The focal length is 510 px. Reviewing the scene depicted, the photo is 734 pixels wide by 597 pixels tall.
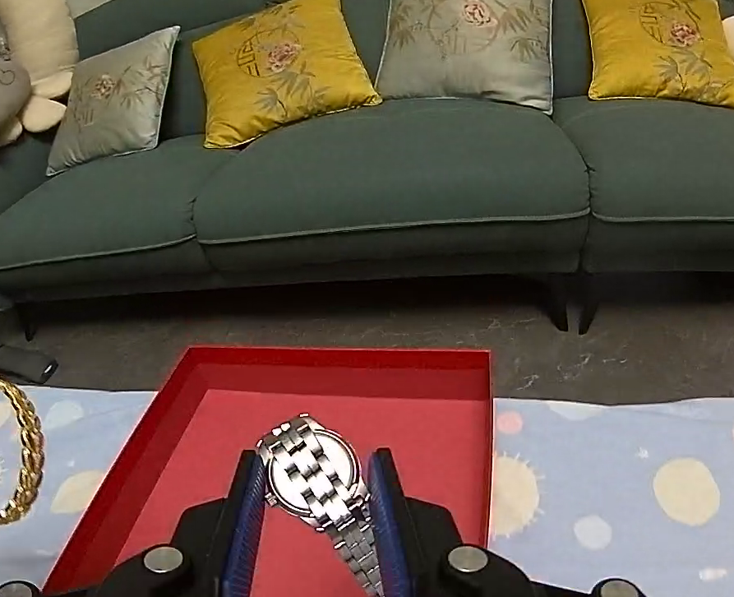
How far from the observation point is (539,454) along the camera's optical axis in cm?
31.8

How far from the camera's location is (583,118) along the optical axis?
2.985 ft

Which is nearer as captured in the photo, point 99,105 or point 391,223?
point 391,223

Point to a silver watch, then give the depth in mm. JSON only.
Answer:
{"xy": [314, 477], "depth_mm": 121}

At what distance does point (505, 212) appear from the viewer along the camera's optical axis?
79.0 cm

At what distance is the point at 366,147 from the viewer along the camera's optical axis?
917 millimetres

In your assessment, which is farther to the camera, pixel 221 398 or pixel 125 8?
pixel 125 8

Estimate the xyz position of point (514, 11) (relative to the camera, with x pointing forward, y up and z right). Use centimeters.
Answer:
(99.4, 65.8, 35.2)

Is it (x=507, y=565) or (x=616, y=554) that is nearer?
(x=507, y=565)

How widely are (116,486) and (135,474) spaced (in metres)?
0.022

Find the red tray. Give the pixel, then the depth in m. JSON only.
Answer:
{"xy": [117, 497], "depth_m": 0.290}

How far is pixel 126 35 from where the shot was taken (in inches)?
53.01

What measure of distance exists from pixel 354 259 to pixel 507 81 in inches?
21.80

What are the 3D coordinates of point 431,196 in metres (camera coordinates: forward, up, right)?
(0.807, 0.164, 0.105)

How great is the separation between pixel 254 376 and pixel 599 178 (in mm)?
659

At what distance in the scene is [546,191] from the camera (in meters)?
0.778

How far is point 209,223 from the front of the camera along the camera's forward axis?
0.897 meters

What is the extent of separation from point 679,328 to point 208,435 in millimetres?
982

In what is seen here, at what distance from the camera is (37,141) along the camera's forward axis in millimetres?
1249
